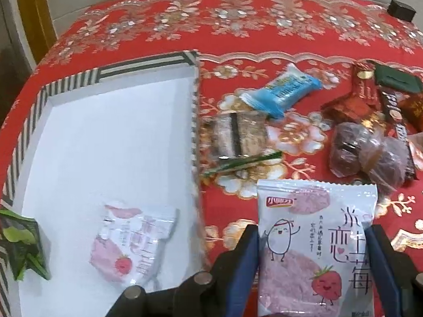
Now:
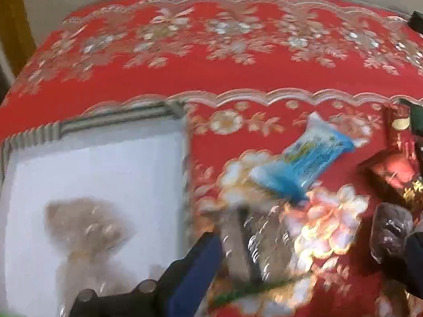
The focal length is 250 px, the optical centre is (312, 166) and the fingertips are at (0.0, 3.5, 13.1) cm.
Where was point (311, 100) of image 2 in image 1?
[292, 59]
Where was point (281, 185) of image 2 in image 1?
[262, 103]
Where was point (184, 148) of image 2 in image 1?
[194, 85]
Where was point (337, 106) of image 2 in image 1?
[312, 63]
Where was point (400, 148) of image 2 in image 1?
[363, 91]
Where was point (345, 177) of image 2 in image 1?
[314, 108]
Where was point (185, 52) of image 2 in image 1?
[195, 30]
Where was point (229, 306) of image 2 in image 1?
[216, 184]
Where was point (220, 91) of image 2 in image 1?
[222, 53]
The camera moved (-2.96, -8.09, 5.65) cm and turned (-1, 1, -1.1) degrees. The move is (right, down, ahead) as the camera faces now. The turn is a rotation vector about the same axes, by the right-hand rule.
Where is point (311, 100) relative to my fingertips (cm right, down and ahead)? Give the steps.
Match in image 1: (292, 59)
Lens distortion: too large to triangulate
Estimated depth ≈ 25.4 cm
Right of the camera ≈ -0.1 cm
Down from the camera ≈ -6.9 cm
From the fingertips = (right, down, depth) - fingertips = (-0.1, -6.9, 25.4) - (0.0, 3.5, 13.1) = (-0.1, -10.4, 12.3) cm
Between the fingers? no
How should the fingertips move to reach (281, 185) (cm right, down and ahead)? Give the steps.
Match in image 1: (262, 103)
Lens distortion: small
Without the rotation = (262, 103) rotated by (1, -1, 1.1) degrees = (258, 97)
Disparity in y = 97 - 185 = -88 px
Pixels from centre = 97 - 166 = -69 px
Depth = (focal length * move down - pixels from centre * move ahead) / disparity = (250 * (-8.09) - (-69) * 5.65) / (-88) = (-2022.5 - (-389.85)) / (-88) = -1632.65 / (-88) = 18.6 cm
Right of the camera = (x - centre x) * depth / focal length = (281 - 312) * 18.6 / 250 = -2.3 cm
Down from the camera = (y - centre y) * depth / focal length = (185 - 166) * 18.6 / 250 = 1.4 cm
From the fingertips = (right, down, depth) - fingertips = (-2.3, 1.4, 18.6) - (0.0, 3.5, 13.1) = (-2.3, -2.1, 5.5) cm
Between the fingers? no
